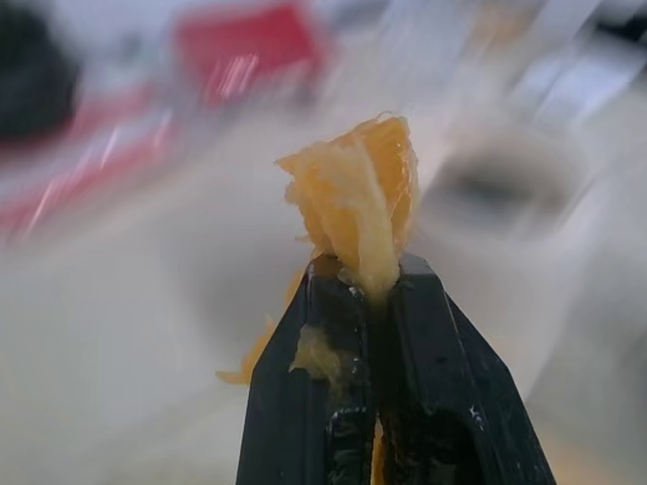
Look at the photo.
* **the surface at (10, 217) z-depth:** 34.0 centimetres.
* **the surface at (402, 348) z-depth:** 6.5 centimetres.
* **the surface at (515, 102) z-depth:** 52.8 centimetres.
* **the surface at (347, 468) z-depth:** 6.1 centimetres.
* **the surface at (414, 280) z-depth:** 7.4 centimetres.
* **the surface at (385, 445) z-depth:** 7.0 centimetres.
